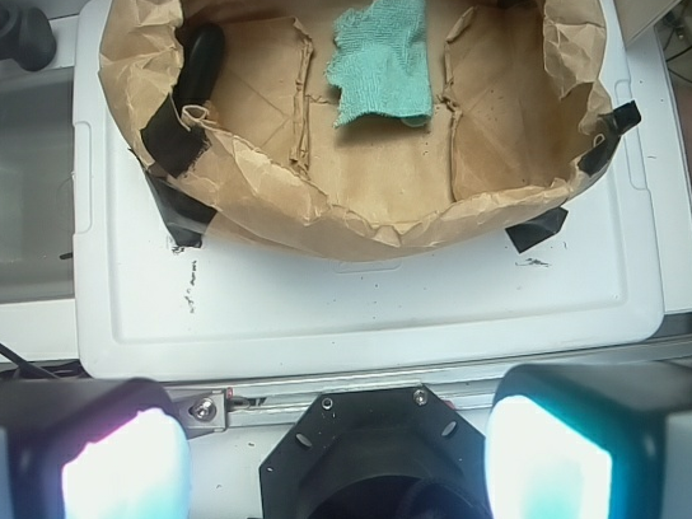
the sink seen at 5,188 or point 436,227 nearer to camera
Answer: point 436,227
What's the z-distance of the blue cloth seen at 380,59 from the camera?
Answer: 28.1 centimeters
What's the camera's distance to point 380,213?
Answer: 29.6 centimeters
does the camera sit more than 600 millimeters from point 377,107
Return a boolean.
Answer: false
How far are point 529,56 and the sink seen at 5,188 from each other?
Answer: 40.3 centimeters
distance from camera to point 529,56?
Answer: 29.3 centimeters
